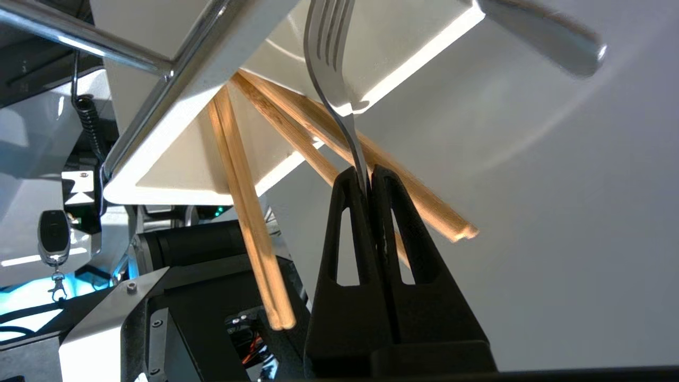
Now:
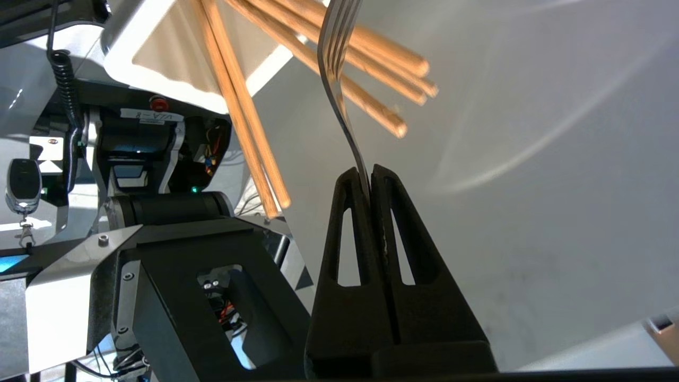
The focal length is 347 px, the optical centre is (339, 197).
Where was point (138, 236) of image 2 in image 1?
[165, 281]
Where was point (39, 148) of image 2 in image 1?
[71, 182]
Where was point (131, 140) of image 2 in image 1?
hidden
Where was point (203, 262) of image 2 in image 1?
[230, 305]
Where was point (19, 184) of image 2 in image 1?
[50, 237]
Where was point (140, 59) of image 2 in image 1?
[144, 182]
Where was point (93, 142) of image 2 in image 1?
hidden
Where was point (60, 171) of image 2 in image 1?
[92, 200]
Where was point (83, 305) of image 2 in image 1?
[115, 354]
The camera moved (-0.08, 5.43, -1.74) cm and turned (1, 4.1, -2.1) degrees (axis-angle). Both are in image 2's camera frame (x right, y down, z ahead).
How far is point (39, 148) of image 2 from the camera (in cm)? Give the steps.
Same point in image 1: (71, 182)
Lens distortion: small
Corrected for the turn = (71, 182) rotated by (-1, -4.1, 2.1) degrees = (30, 176)
Shift in y = 176 - 148 = 28 px
Pixels from centre = 176 - 197 = -21 px
Depth = (focal length × move down - pixels from centre × move ahead) / shift = (347 × 5.43 - (-21) × (-1.74)) / 28 = (1884.21 - 36.54) / 28 = 1847.67 / 28 = 66.0 cm
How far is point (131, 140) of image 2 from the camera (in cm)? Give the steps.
Same point in image 1: hidden, so can't triangulate
Depth ≈ 70.6 cm
